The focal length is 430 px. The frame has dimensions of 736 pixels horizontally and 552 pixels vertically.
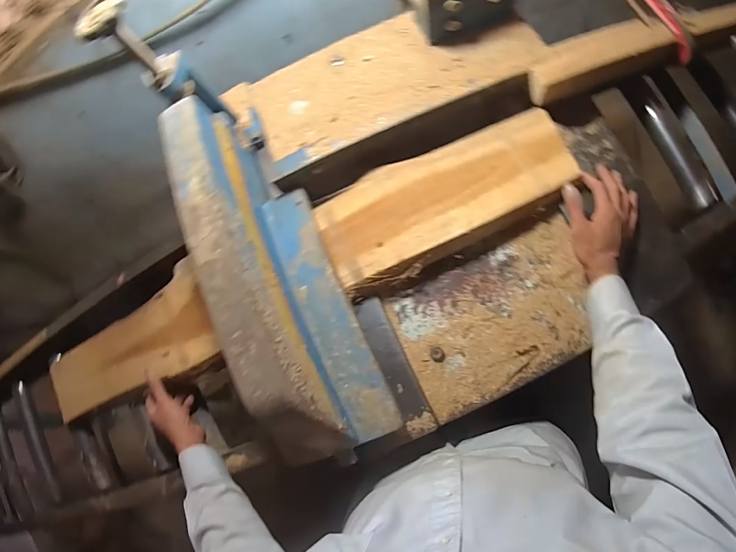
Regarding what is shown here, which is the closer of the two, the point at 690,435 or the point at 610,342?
the point at 690,435

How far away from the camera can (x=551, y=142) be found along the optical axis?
0.576 metres

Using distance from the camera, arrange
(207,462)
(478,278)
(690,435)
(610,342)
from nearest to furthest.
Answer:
1. (690,435)
2. (610,342)
3. (207,462)
4. (478,278)

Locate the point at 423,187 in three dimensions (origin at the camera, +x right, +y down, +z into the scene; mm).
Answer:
(79, -127, 599)

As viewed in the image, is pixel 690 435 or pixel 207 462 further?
pixel 207 462

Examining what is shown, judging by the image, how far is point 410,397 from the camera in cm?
58.9

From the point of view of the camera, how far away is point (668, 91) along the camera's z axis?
25.26 inches

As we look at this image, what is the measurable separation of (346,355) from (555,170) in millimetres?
401

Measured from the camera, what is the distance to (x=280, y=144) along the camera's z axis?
70.9cm

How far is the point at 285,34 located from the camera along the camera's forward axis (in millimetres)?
916

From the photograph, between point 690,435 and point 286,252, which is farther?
point 286,252

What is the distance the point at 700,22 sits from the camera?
1.612ft

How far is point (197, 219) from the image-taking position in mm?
451

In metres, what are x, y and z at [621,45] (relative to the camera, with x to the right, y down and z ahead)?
(0.403, -0.369, 0.527)

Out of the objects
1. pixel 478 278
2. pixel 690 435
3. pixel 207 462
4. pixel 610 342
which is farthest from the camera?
pixel 478 278

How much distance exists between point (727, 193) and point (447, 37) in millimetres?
588

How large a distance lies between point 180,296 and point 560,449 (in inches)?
24.82

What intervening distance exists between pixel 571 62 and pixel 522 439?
56.9 cm

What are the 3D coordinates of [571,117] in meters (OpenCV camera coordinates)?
(0.347, -0.272, 0.640)

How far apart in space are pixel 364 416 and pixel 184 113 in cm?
45.4

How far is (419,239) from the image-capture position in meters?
0.598

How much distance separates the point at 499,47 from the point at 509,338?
505mm

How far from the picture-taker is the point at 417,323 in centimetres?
62.5
